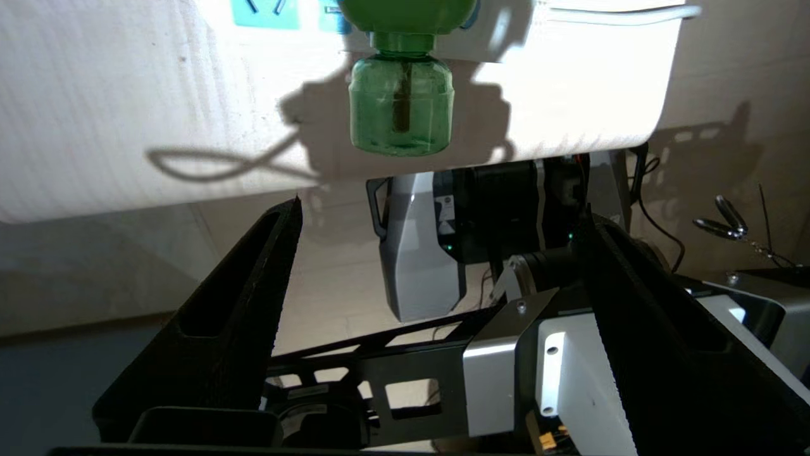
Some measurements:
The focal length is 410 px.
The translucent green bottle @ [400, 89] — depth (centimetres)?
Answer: About 16.5cm from the camera.
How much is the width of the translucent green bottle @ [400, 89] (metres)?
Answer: That'd be about 0.044m.
